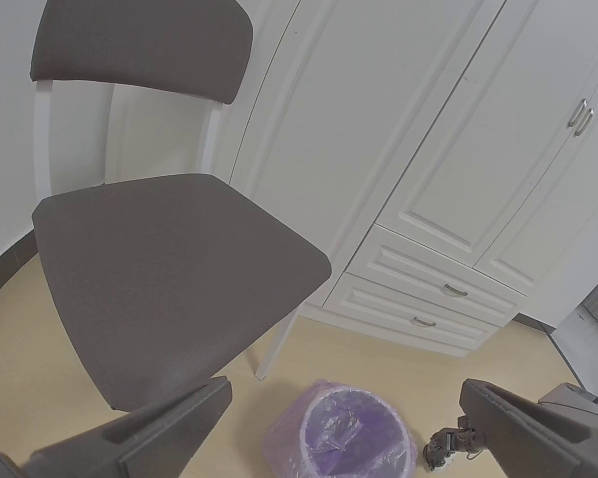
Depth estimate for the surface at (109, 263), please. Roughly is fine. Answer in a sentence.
The surface at (109, 263) sits about 27 centimeters away.
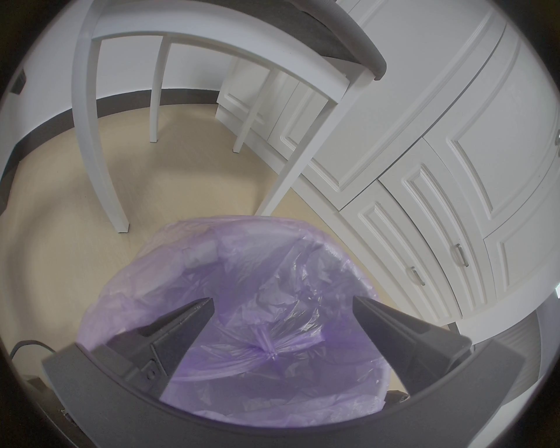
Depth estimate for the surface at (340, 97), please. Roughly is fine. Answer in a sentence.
The surface at (340, 97) sits about 17 centimeters away.
